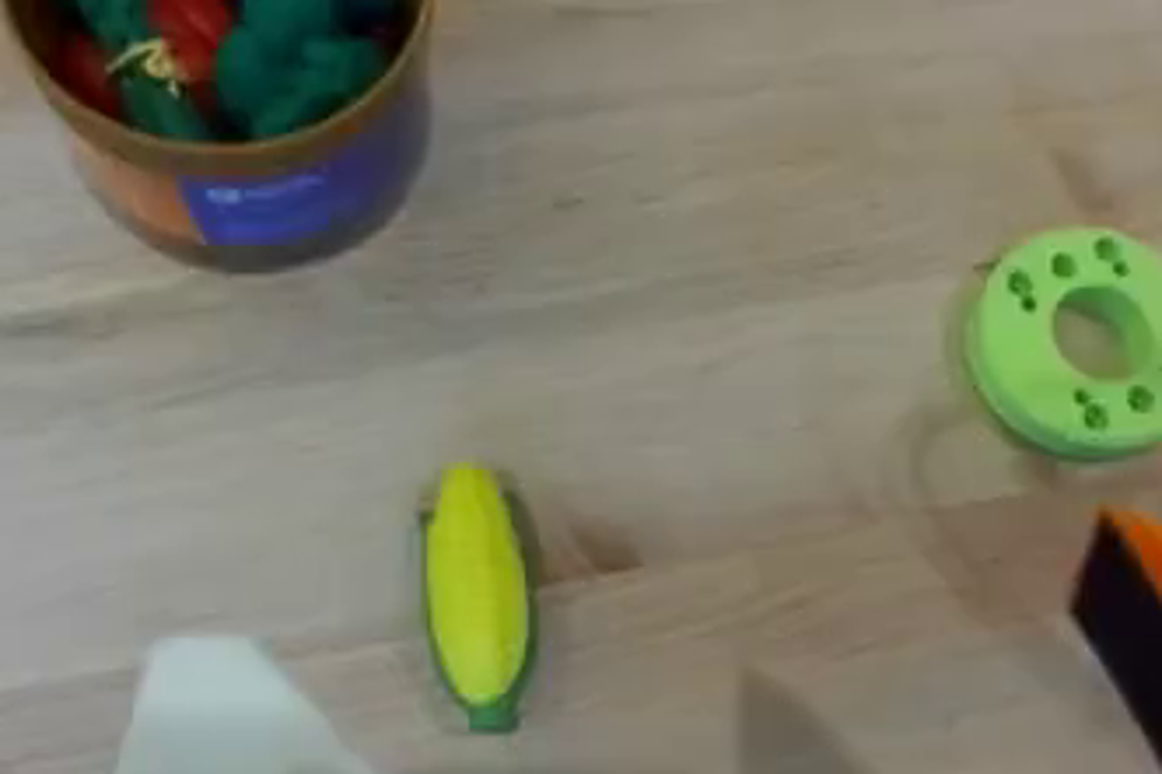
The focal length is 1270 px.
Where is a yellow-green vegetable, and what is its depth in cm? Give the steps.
Position in the image: (470, 586)
Edges: (479, 467), (479, 730)
Apparent span = 730 - 467 = 263 px
Actual span ≈ 8.8 cm
Depth = focal length × actual span / apparent span = 1270 × 8.8 / 263 = 42.5 cm
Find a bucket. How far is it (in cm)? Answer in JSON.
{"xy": [218, 47], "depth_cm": 43.1}
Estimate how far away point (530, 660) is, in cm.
42.7
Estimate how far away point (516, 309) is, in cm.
48.1
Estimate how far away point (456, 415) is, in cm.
46.7
